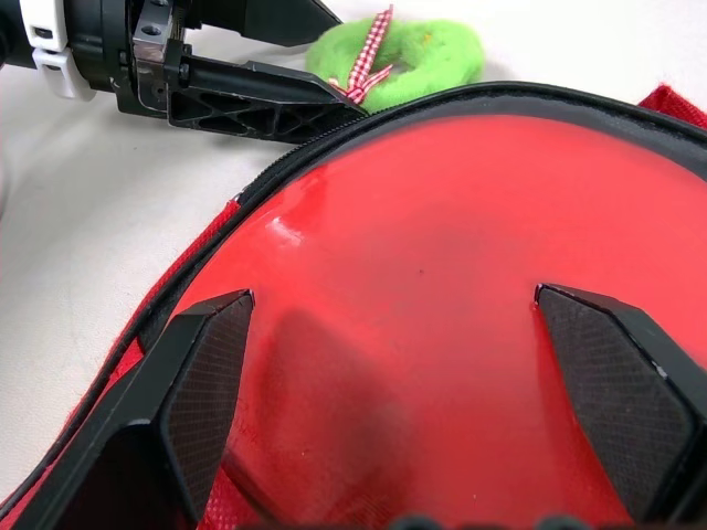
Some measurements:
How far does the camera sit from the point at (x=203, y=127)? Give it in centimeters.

17.5

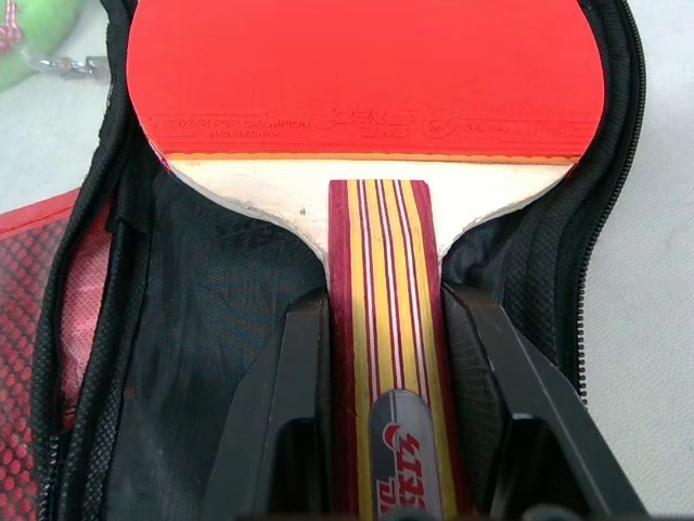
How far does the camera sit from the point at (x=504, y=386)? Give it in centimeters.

6.3

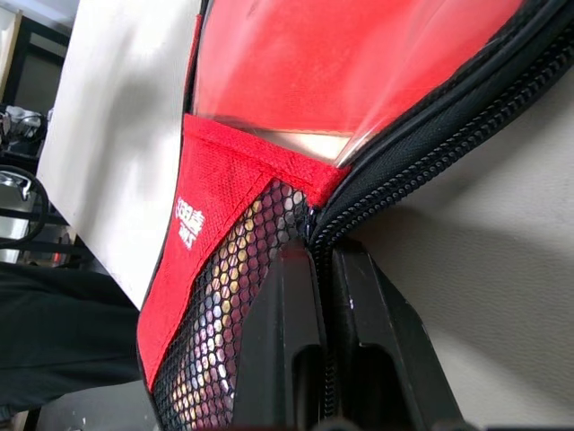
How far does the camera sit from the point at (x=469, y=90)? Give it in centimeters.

6.7

